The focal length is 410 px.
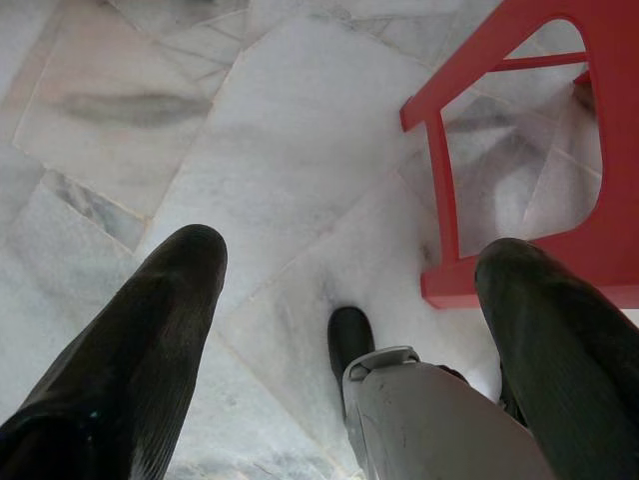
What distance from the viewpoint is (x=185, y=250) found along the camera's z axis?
87mm

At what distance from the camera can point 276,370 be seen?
63.5 cm

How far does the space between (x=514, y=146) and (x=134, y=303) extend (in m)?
0.715

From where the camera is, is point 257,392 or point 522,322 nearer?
point 522,322

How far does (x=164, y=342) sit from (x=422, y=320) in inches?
24.30

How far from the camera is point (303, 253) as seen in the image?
0.653 meters

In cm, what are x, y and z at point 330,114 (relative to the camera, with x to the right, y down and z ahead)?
(1.6, -20.2, 67.3)

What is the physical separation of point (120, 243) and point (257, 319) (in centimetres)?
25.7

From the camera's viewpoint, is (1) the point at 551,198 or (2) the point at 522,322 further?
(1) the point at 551,198

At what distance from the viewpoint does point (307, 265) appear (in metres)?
0.651

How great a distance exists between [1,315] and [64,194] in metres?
0.222

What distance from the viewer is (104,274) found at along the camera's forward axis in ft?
2.159

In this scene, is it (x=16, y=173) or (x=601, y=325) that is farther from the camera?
(x=16, y=173)

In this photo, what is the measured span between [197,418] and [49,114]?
0.560 m

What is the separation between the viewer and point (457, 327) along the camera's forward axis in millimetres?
638

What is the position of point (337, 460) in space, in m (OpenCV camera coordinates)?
(0.026, 0.346, 0.618)

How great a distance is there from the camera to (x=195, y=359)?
3.19 inches

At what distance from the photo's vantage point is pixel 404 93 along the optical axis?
2.214 feet

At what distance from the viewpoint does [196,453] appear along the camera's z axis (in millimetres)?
628

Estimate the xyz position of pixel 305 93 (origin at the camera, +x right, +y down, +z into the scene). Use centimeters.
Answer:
(-2.7, -23.8, 67.7)

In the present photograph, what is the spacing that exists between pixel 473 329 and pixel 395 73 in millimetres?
439
